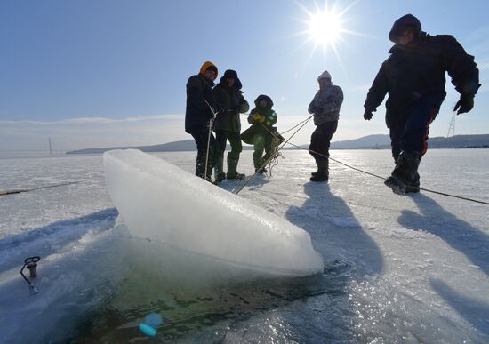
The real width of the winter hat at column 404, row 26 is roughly 0.23 m.
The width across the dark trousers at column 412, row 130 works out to 0.32 m.
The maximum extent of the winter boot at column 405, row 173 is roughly 0.40 m.
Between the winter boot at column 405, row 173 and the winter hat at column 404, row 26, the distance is 1.44 m.
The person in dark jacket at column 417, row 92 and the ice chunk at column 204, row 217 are 2.61 m apart.
